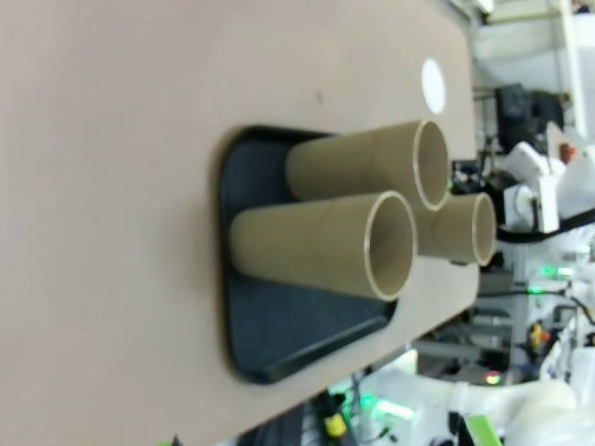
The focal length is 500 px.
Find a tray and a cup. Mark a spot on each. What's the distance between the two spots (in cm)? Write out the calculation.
Tray: pixel (282, 326), depth ≈ 53.7 cm
Cup: pixel (349, 245), depth ≈ 37.2 cm
Difference in the image plane ≈ 10.1 cm
Depth difference = 53.7 − 37.2 = 16.5 cm
Straight-line distance = √(difference in the image plane² + depth difference²) = √(10.1² + 16.5²) = 19.3 cm
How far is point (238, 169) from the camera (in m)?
0.48
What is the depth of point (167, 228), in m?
0.42
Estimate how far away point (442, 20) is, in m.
0.90
